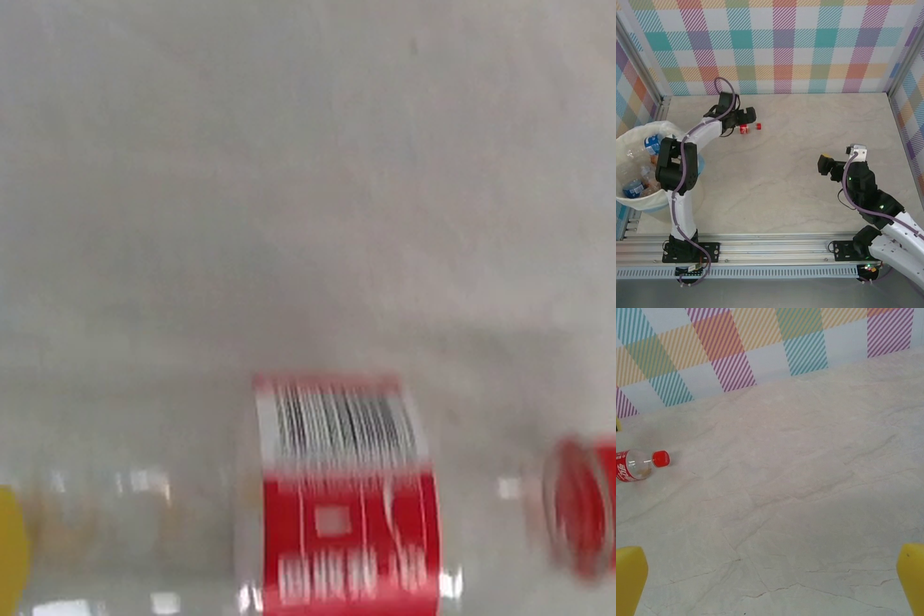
tool tip to the red-labelled bottle at <342, 536> along axis (cm):
2.2
Wrist camera up/down from the gripper axis toward the red-labelled bottle at <342, 536>:
down
lateral gap from the gripper to the red-labelled bottle at <342, 536> (cm):
left: 0.8
